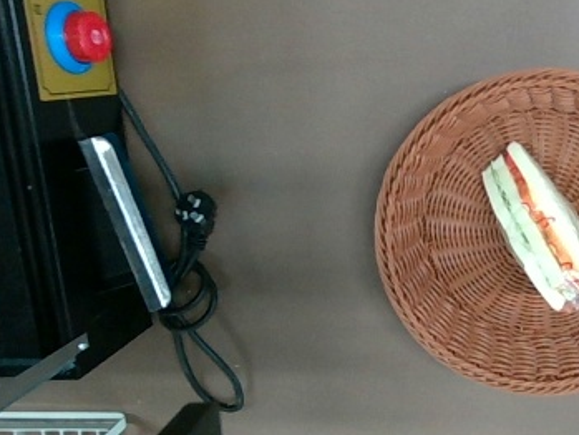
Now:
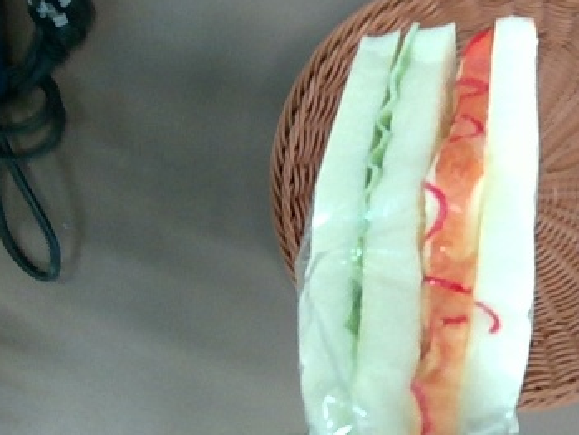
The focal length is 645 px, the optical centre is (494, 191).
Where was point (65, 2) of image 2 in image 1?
[197, 204]
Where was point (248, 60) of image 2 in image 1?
[332, 199]
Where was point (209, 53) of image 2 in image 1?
[304, 204]
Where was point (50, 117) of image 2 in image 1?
[206, 289]
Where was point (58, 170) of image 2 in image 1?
[221, 325]
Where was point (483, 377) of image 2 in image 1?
moved
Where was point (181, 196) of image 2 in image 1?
[315, 313]
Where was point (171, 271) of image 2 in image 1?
[324, 371]
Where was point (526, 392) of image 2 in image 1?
out of view
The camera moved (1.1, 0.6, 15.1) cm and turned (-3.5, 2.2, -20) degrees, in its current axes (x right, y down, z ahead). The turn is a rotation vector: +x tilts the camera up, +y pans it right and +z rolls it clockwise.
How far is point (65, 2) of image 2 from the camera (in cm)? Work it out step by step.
Same point in image 1: (197, 204)
Lens distortion: small
Corrected for the turn = (197, 204) rotated by (3.5, -2.2, 20) degrees = (186, 56)
Shift in x = 186 − 65 = 121 px
Pixels from centre = 186 − 494 = -308 px
Depth = (focal length × move right − pixels from centre × move ahead) / shift = (645 × 1.1 − (-308) × 15.1) / 121 = (709.5 − (-4650.8)) / 121 = 5360.3 / 121 = 44.3 cm
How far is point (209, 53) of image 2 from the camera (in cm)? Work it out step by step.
Same point in image 1: (304, 204)
Lens distortion: small
Corrected for the turn = (304, 204) rotated by (3.5, -2.2, 20) degrees = (291, 94)
Shift in x = 291 − 209 = 82 px
Pixels from centre = 291 − 494 = -203 px
Depth = (focal length × move right − pixels from centre × move ahead) / shift = (645 × 1.1 − (-203) × 15.1) / 82 = (709.5 − (-3065.3)) / 82 = 3774.8 / 82 = 46.0 cm
